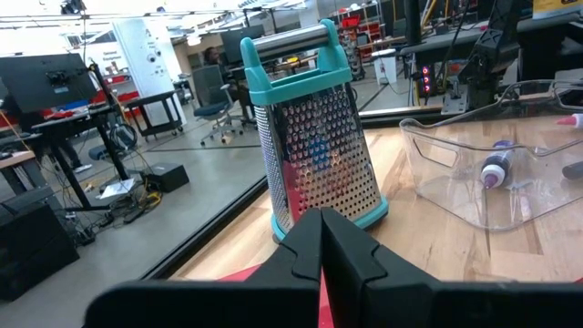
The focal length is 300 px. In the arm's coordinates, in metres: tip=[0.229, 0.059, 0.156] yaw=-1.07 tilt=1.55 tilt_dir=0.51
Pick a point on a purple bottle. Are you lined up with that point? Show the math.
Purple bottle: at (496, 165)
Where the gripper would land if it went straight down: below the picture
Offset right in the picture ≈ 0.221 m
Offset up in the picture ≈ 0.253 m
Picture right, in the arm's axes = (cos(yaw), sin(yaw)) = (cos(-1.07), sin(-1.07)) = (0.480, -0.877)
Picture up, in the arm's axes = (-sin(yaw), cos(yaw)) = (0.877, 0.480)
Move = offset right × picture right + offset up × picture up = 0.221 × (0.480, -0.877) + 0.253 × (0.877, 0.480) = (0.328, -0.072) m
Goal = tip + move = (0.229, 0.059) + (0.328, -0.072) = (0.557, -0.013) m
Length of the move = √(0.328² + (-0.072)²) = 0.336 m
Lined up (within 0.02 m)? 0.336 ≥ 0.02, so no
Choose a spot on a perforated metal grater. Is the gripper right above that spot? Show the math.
Perforated metal grater: at (319, 168)
Where the gripper would land if it went straight down: below the picture
Offset right in the picture ≈ 0.000 m
Offset up in the picture ≈ 0.215 m
Picture right, in the arm's axes = (cos(yaw), sin(yaw)) = (cos(-1.07), sin(-1.07)) = (0.480, -0.877)
Picture up, in the arm's axes = (-sin(yaw), cos(yaw)) = (0.877, 0.480)
Move = offset right × picture right + offset up × picture up = 0.000 × (0.480, -0.877) + 0.215 × (0.877, 0.480) = (0.189, 0.103) m
Goal = tip + move = (0.229, 0.059) + (0.189, 0.103) = (0.418, 0.162) m
Length of the move = √(0.189² + 0.103²) = 0.215 m
Lined up (within 0.02 m)? 0.215 ≥ 0.02, so no
